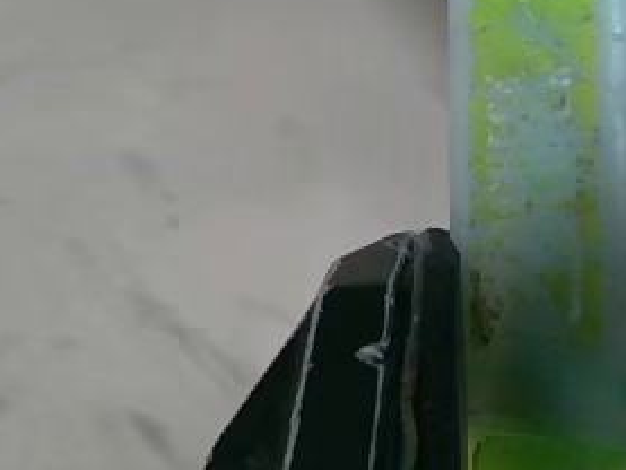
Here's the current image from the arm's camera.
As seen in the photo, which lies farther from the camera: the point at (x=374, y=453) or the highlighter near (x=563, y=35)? the highlighter near (x=563, y=35)
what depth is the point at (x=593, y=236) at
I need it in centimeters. 9cm
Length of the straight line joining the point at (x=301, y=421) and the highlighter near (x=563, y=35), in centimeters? 5cm
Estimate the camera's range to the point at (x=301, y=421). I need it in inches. 3in
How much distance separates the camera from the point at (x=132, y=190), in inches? 7in
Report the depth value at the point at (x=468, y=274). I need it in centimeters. 9cm
